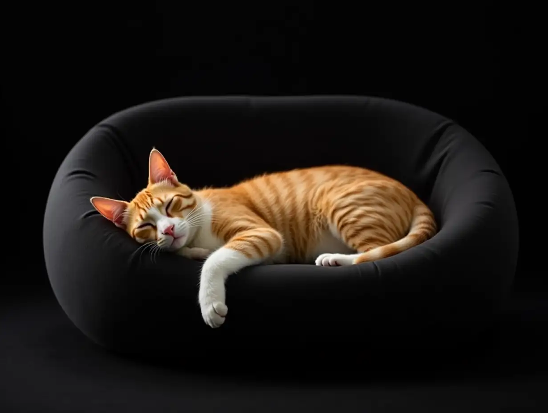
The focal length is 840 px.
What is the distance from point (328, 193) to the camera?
3.12m

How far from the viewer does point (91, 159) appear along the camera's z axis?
10.7 ft

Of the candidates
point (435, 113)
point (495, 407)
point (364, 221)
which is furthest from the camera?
point (435, 113)

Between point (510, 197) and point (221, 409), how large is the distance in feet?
4.48

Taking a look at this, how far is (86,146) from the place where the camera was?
3.31 m

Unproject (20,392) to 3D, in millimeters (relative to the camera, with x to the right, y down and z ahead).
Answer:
(-774, 569, 2555)

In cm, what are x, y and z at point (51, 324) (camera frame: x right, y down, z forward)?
(-87, 46, 327)

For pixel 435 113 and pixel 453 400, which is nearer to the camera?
pixel 453 400

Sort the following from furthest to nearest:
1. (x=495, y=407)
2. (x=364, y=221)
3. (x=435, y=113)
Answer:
(x=435, y=113) > (x=364, y=221) > (x=495, y=407)

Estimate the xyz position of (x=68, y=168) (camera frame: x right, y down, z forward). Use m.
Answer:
(-0.78, -0.14, 3.18)

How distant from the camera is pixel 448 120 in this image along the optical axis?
11.6 ft

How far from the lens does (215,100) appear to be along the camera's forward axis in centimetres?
369

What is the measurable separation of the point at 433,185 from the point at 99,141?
1373mm

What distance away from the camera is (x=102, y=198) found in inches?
109

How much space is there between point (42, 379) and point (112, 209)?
60 centimetres

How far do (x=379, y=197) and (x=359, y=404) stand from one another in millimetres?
857

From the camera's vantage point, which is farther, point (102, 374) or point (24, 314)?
point (24, 314)

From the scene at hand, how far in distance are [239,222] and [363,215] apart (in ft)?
1.45

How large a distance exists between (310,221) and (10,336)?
1.19 m

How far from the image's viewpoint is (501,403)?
2.40m

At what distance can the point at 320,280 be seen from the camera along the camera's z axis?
102 inches

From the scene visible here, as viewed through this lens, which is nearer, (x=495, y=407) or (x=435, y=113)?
(x=495, y=407)

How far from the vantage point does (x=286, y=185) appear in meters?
3.23
